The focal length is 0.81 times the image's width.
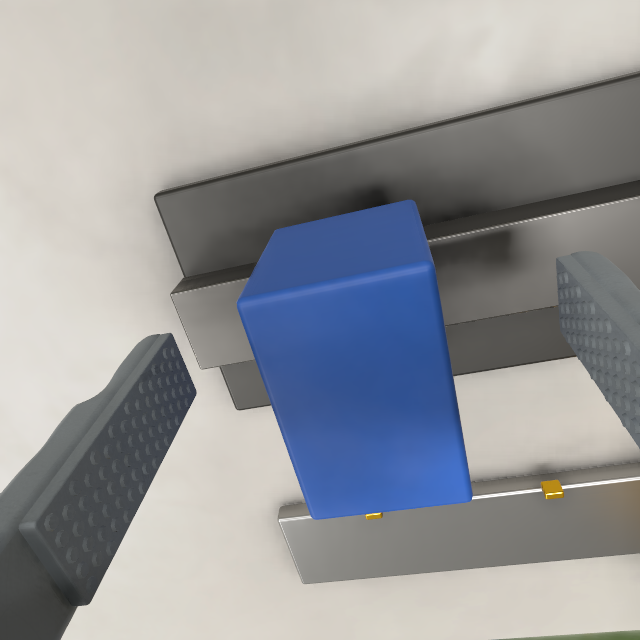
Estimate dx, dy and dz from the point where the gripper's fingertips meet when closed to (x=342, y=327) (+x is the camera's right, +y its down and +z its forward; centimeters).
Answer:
(-0.6, -0.2, -2.8)

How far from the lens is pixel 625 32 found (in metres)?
0.16

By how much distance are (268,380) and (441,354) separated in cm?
4.1

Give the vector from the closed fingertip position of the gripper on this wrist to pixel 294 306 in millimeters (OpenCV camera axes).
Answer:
(-16, -6, -29)

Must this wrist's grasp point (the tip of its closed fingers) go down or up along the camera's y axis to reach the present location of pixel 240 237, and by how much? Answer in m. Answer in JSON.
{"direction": "up", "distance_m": 0.034}

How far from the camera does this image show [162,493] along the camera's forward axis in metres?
0.27

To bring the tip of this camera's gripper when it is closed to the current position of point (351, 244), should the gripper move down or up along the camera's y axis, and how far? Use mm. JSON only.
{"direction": "up", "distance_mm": 22}

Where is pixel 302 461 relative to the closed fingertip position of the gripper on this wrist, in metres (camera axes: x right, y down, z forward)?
(-0.015, 0.034, -0.009)

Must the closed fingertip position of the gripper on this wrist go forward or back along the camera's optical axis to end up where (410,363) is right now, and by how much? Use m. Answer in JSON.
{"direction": "back", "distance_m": 0.025}

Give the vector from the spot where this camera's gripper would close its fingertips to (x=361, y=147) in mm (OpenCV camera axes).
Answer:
(3, -62, 33)

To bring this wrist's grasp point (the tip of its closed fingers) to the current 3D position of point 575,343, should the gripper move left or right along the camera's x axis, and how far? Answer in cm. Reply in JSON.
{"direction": "right", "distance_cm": 5.1}

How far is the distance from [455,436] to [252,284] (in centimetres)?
6.2

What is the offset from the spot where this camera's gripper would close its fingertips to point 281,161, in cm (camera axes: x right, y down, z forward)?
(-2.4, -6.0, 4.0)

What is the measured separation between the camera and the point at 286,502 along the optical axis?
268 millimetres

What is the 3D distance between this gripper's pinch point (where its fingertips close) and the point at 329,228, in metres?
0.03

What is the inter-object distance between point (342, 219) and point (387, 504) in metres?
0.08

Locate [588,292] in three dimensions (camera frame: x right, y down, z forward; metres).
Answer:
(0.057, -0.006, 0.112)

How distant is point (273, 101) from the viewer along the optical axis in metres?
0.18

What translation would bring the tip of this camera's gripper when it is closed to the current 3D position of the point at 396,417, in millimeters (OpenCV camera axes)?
(8, 20, -18)

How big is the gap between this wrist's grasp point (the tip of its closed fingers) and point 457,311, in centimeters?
5.5
